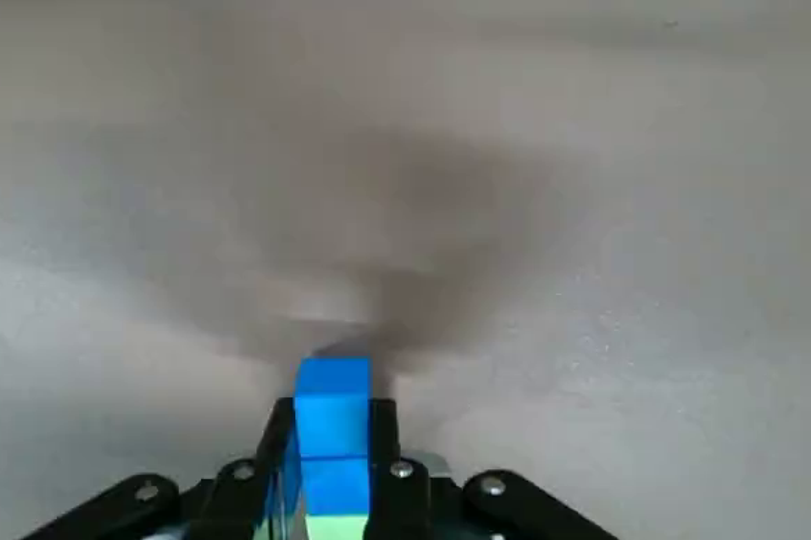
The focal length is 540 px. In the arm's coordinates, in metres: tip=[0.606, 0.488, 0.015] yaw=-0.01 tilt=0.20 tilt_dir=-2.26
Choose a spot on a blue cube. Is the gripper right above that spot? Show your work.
Blue cube: pixel (333, 418)
Where the gripper would land: (339, 421)
Offset right in the picture ≈ 0.002 m
Offset up in the picture ≈ 0.012 m
Picture right, in the arm's axes = (cos(yaw), sin(yaw)) = (cos(-0.01), sin(-0.01)) = (1.000, -0.010)
Picture up, in the arm's axes = (-sin(yaw), cos(yaw)) = (0.010, 1.000)
Move = offset right · picture right + offset up · picture up = 0.002 · (1.000, -0.010) + 0.012 · (0.010, 1.000) = (0.002, 0.012) m
Goal = tip + move = (0.606, 0.488) + (0.002, 0.012) = (0.608, 0.500) m
Distance to move = √(0.002² + 0.012²) = 0.012 m
Lined up (within 0.02 m)? 0.012 < 0.02, so yes
